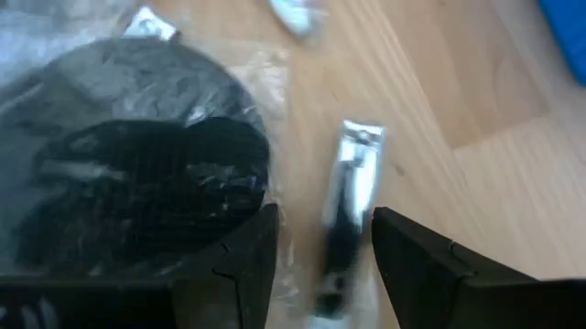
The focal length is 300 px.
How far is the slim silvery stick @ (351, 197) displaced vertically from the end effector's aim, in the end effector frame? Up: 0.8 cm.
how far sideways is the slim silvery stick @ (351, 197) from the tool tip Right: 1.0 cm.
